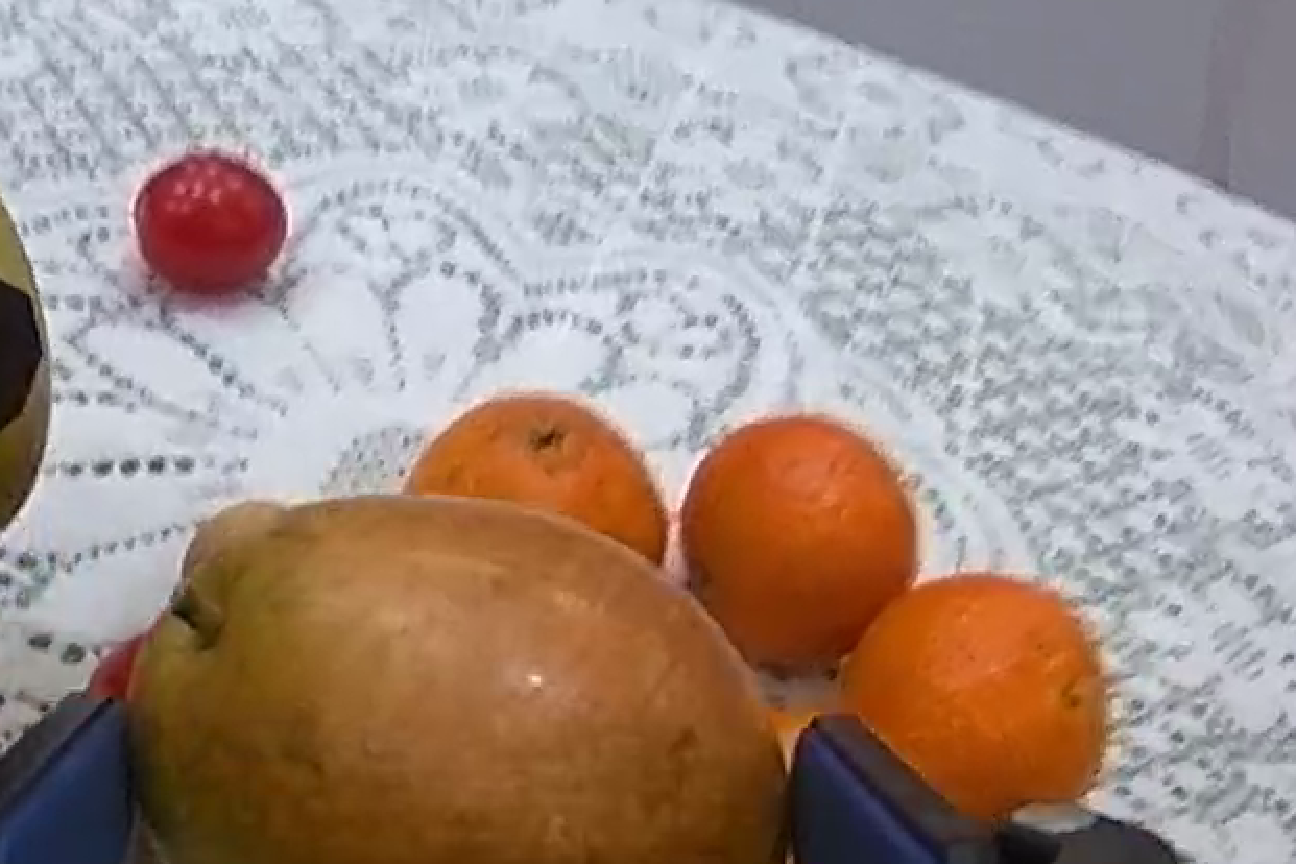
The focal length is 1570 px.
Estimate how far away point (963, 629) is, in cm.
23.4
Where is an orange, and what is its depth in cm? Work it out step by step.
Position in the image: (543, 451)
Opposite edges: (442, 430), (659, 496)
Span in the image = √((659 − 442)² + (496 − 430)²) = 227 px
Physical span ≈ 3.8 cm
Distance = focal length × physical span ÷ span in the image = 1570 × 3.8 ÷ 227 = 26.3 cm
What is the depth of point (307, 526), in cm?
14.3
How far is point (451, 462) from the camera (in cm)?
26.2
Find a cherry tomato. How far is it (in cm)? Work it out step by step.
Position in the image: (205, 226)
Opposite edges: (134, 223), (286, 223)
Span in the image = 286 − 134 = 152 px
Physical span ≈ 3.2 cm
Distance = focal length × physical span ÷ span in the image = 1570 × 3.2 ÷ 152 = 33.1 cm
